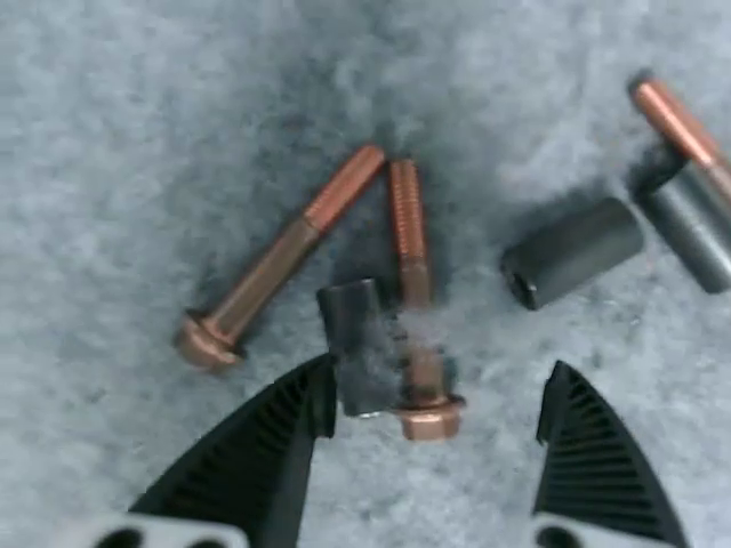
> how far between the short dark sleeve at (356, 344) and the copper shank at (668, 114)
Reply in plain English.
Just about 10.8 cm.
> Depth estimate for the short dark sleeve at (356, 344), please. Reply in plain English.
Maybe 13.5 cm.
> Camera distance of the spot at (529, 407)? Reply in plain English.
Somewhere near 14.8 cm.
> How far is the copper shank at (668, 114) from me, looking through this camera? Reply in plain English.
It's 14.5 cm away.
